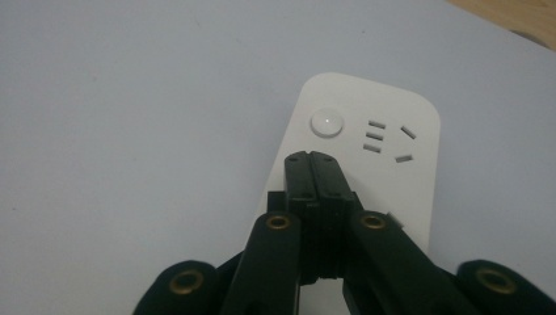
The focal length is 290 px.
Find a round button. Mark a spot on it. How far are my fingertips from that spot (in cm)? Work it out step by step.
Where the fingertips would meet: pixel (300, 174), depth ≈ 11.2 cm
Round button: pixel (327, 121), depth ≈ 13.2 cm
Forward = object depth − fingertip depth = 13.2 − 11.2 = 2.0 cm
Right of the fingertips ≈ 1.4 cm
Down from the fingertips ≈ -2.3 cm
Total distance = √(forward² + right² + down²) = √(2.0² + 1.4² + (-2.3)²) = 3.4 cm
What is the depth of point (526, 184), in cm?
15.4
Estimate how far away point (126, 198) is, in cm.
14.9
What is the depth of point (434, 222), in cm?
14.5
